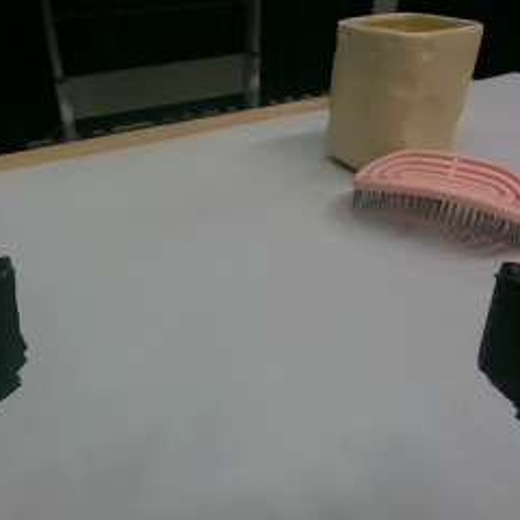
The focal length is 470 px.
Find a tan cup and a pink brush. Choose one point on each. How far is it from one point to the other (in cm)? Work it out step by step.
Tan cup: at (406, 59), depth ≈ 31.9 cm
Pink brush: at (453, 189), depth ≈ 30.2 cm
Offset across the image ≈ 9.4 cm
Depth offset = 31.9 − 30.2 = 1.7 cm
Total distance = √(offset across the image² + depth offset²) = √(9.4² + 1.7²) = 9.6 cm
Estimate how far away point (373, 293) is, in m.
0.265
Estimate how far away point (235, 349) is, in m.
0.233
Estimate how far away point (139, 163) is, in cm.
42.4
